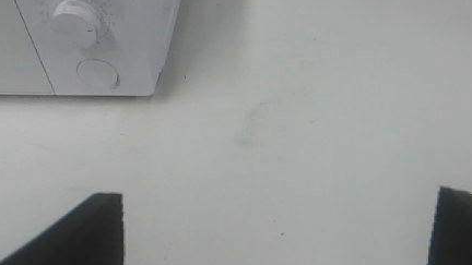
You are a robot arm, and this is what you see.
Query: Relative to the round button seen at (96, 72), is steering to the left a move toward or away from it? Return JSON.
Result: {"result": "toward"}
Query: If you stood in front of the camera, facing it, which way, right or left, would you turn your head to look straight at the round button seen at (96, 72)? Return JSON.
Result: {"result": "right"}
